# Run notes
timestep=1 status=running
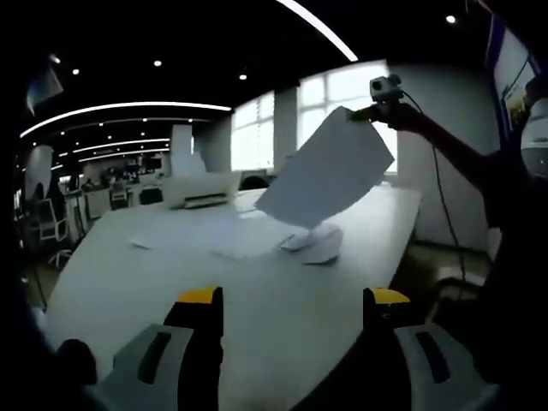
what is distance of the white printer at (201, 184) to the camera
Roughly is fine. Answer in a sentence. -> From the look of it, the white printer at (201, 184) is 0.84 m from the camera.
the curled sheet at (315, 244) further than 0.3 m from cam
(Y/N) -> Y
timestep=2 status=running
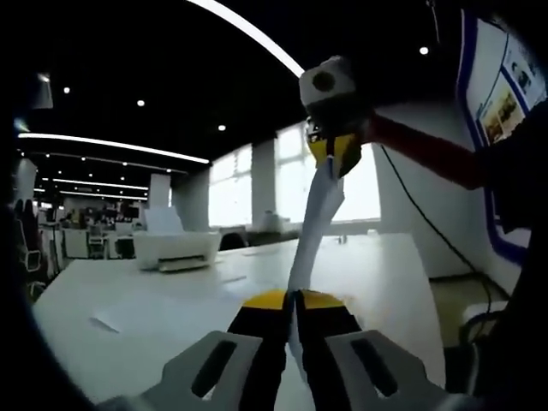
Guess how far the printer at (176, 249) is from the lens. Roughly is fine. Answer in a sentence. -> Measured from the camera, the printer at (176, 249) is 0.67 m away.
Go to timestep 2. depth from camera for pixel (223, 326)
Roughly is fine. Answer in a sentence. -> The distance from the camera to pixel (223, 326) is 0.25 m.
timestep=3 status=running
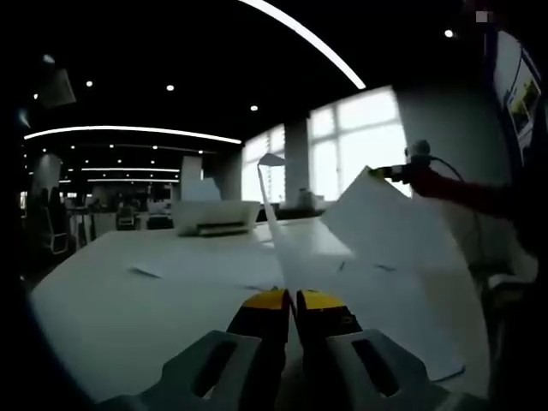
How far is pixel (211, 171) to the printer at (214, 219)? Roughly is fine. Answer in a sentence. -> The direct distance between pixel (211, 171) and the printer at (214, 219) works out to 6.01 m.
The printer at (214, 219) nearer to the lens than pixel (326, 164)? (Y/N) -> Y
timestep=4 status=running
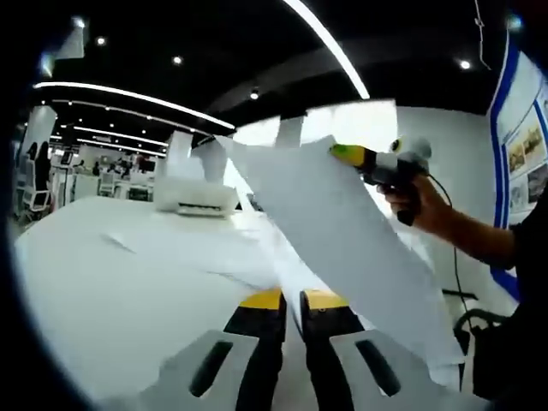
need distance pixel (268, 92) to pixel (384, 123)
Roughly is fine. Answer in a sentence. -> Between pixel (268, 92) and pixel (384, 123), the distance is 2.28 m.
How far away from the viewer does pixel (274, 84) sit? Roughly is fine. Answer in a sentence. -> The scene depth at pixel (274, 84) is 2.82 m.
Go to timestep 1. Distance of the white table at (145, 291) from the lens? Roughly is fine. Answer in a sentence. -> The picture puts the white table at (145, 291) at a depth of 0.18 m.
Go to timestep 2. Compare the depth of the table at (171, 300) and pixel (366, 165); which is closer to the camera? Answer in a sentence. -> Between the table at (171, 300) and pixel (366, 165), the lens is nearest to the table at (171, 300).
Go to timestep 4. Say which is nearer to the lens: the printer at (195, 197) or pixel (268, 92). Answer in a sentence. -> Of the printer at (195, 197) and pixel (268, 92), the one in front from the camera's view is the printer at (195, 197).
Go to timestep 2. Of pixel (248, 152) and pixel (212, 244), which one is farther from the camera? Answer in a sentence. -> Comparing how far pixel (212, 244) and pixel (248, 152) are from the camera, the farther is pixel (248, 152).
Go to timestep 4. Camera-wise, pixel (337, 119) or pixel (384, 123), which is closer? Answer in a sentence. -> Looking at pixel (337, 119) and pixel (384, 123), the camera sits closer to pixel (384, 123).
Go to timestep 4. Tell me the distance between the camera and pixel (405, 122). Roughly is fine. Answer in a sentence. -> Pixel (405, 122) sits 2.06 m from the camera.
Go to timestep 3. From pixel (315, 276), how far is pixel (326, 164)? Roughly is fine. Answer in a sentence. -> The distance from pixel (315, 276) to pixel (326, 164) is 2.88 m.
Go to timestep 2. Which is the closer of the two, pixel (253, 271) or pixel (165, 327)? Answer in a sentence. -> When pixel (253, 271) and pixel (165, 327) are compared by distance to the camera, the closer is pixel (165, 327).
